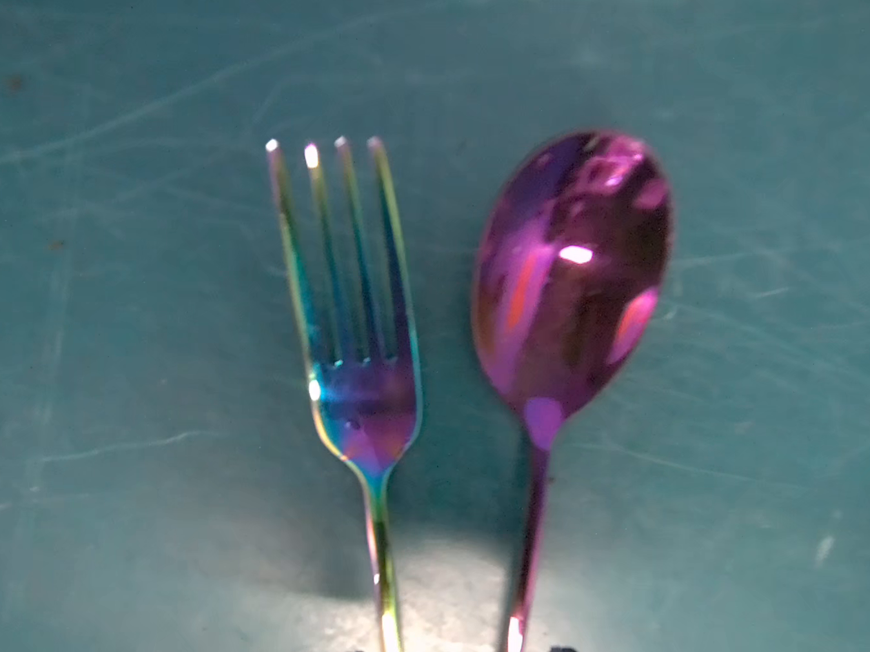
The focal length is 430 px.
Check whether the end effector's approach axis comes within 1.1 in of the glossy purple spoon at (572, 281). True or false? false
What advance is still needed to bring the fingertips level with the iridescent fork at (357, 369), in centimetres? about 2.5 cm
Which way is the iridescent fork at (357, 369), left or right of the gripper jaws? left
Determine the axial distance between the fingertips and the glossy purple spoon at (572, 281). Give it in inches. about 1.0 in
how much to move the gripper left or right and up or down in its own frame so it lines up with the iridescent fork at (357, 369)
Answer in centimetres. left: 2.3 cm, up: 4.8 cm
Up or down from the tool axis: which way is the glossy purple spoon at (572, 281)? up
